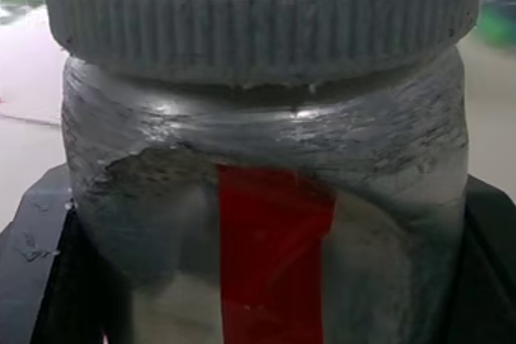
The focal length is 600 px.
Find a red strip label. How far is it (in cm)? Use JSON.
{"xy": [273, 215], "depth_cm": 6.0}
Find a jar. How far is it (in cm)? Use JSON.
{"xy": [266, 124], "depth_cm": 5.8}
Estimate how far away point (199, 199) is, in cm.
6.2
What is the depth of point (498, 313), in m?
0.064
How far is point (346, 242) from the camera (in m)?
0.062
